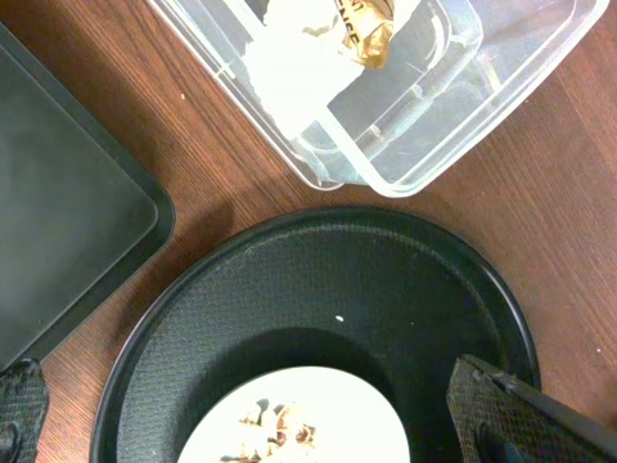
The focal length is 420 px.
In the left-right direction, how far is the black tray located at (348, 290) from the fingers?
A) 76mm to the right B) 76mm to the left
A)

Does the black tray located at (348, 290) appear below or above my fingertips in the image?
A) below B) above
B)

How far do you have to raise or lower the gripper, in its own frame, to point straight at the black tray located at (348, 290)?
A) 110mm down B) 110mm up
A)

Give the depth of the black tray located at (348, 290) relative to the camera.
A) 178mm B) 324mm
B)

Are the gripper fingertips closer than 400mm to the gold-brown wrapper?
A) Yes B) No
A)

